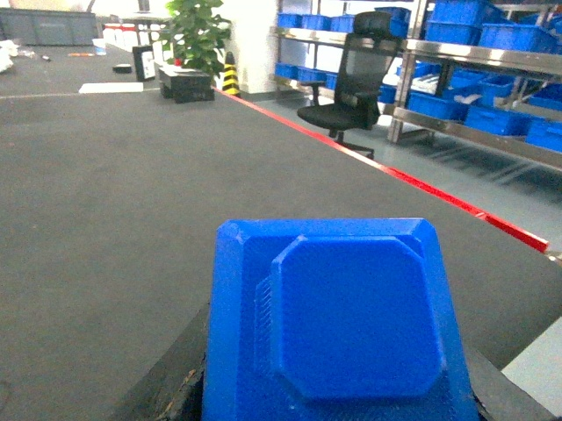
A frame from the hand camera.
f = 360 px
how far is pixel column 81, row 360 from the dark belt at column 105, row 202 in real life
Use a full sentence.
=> Between the dark belt at column 105, row 202 and pixel column 81, row 360, the distance is 32.6 centimetres.
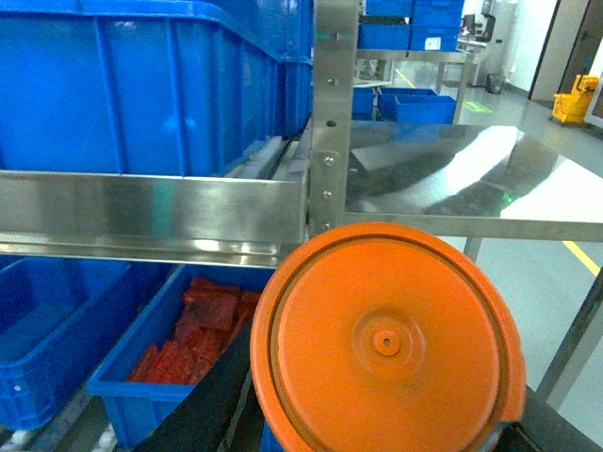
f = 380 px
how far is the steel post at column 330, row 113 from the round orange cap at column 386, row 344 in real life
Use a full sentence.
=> Between the round orange cap at column 386, row 344 and the steel post at column 330, row 113, the distance is 43.5 centimetres.
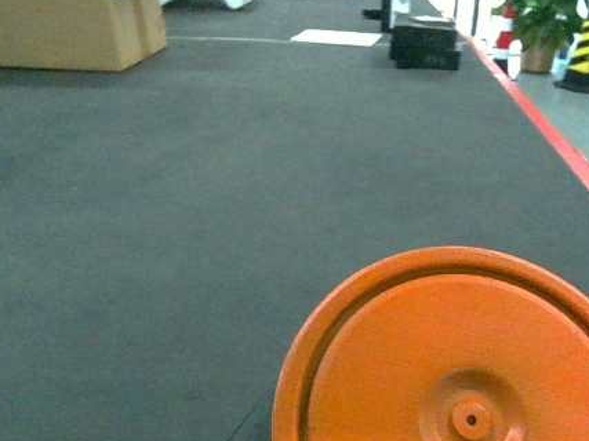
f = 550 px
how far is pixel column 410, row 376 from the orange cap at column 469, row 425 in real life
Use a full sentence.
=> Between the orange cap at column 469, row 425 and pixel column 410, row 376, the distance is 0.9 centimetres.
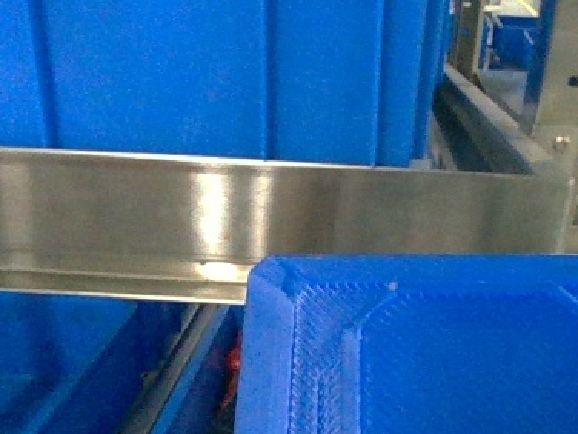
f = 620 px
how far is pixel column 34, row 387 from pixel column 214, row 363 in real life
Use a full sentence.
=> Between pixel column 214, row 363 and pixel column 34, row 387, the distance is 35.1 centimetres.
